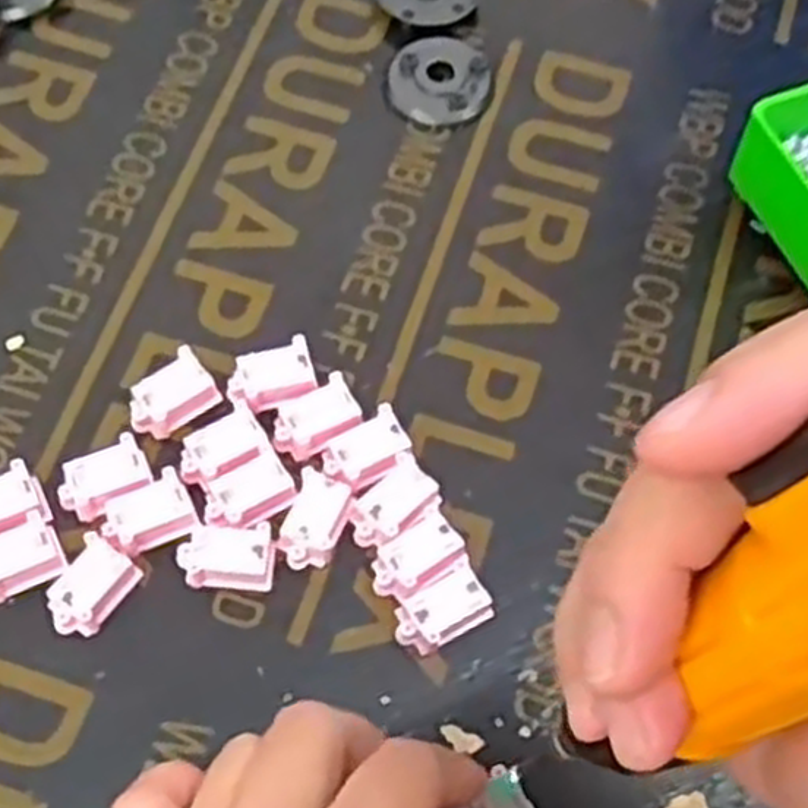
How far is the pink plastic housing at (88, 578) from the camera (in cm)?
34.3
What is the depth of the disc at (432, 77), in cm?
42.9
